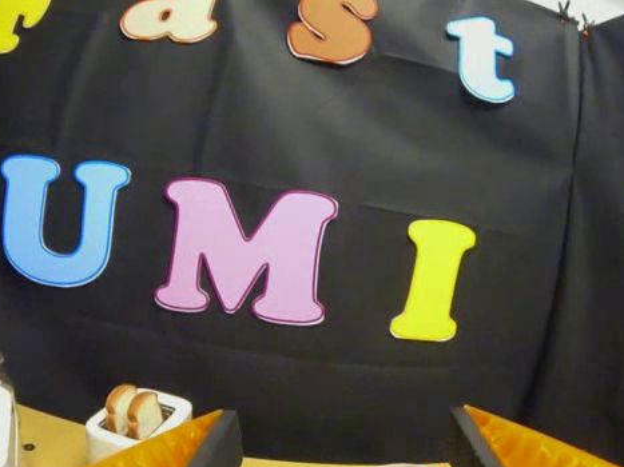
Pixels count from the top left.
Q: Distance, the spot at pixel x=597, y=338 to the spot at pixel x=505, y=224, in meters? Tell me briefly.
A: About 0.378m.
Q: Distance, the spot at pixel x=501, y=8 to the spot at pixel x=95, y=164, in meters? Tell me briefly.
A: About 1.096m.
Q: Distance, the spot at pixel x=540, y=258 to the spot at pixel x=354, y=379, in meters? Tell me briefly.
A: About 0.544m.
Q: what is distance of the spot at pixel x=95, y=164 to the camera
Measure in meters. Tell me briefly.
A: Approximately 0.833m.
